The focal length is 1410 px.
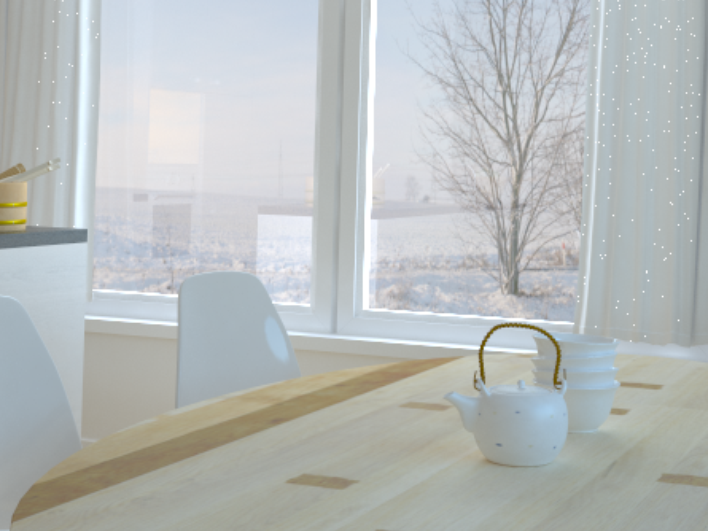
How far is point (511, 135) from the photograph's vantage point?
4.86 m

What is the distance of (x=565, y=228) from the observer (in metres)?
4.81

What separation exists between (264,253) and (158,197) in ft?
1.65

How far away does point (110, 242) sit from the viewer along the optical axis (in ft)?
18.2

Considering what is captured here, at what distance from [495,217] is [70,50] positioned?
1.79 m

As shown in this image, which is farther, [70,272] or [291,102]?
[291,102]

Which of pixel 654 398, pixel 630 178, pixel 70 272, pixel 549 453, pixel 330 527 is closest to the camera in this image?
pixel 330 527

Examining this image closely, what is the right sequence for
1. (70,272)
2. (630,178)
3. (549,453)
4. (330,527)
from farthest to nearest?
(630,178)
(70,272)
(549,453)
(330,527)

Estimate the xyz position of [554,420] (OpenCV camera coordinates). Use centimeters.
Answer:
(30, 23, 214)

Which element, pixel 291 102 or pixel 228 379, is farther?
pixel 291 102

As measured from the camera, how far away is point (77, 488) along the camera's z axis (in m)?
1.96

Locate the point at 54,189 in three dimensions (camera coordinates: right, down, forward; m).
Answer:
(-1.14, -0.29, 5.39)

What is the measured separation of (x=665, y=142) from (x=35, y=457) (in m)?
2.43

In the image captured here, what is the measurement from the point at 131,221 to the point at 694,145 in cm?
224

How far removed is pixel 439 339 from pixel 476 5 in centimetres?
118

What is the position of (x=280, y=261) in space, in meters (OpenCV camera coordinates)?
(-0.27, -0.02, 5.26)

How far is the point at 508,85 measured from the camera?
191 inches

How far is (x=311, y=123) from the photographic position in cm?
517

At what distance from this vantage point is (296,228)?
5.22 meters

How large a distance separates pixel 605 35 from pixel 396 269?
1.15 metres

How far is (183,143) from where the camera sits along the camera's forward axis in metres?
5.39

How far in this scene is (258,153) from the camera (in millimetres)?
5264
